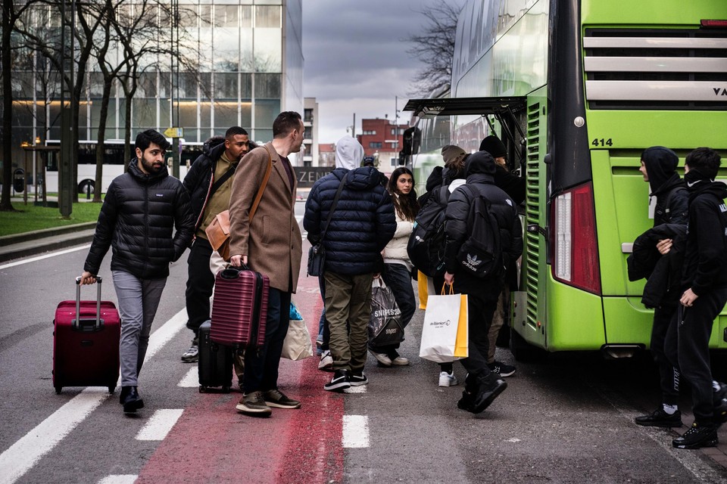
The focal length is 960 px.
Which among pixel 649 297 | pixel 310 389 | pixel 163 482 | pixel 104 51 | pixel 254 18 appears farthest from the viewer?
pixel 254 18

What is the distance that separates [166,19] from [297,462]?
115 ft

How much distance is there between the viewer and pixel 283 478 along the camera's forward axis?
4930mm

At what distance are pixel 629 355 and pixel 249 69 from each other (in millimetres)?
58596

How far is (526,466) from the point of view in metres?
5.18

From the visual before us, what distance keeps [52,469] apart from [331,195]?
2.94 metres

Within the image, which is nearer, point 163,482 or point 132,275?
point 163,482

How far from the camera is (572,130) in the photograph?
6465 millimetres

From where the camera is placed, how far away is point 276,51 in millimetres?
63438

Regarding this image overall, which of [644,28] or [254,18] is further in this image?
[254,18]

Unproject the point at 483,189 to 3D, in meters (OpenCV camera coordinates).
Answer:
(0.83, -0.36, 6.57)

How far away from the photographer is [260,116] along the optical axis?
205ft

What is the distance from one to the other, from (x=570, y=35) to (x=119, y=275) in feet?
11.4

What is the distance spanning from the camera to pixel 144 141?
6.56 meters

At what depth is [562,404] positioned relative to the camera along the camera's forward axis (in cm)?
682

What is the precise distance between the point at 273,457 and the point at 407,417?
129 cm

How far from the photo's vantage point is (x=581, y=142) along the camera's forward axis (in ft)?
21.2

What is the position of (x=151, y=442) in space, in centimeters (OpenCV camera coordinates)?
(-125, 118, 563)

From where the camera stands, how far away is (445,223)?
6.57 metres

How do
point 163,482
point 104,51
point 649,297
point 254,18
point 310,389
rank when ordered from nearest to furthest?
point 163,482 < point 649,297 < point 310,389 < point 104,51 < point 254,18

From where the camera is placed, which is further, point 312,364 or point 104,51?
point 104,51

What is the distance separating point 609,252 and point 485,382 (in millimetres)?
1212

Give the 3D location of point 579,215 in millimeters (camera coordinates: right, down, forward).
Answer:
(1457, -181, 6445)
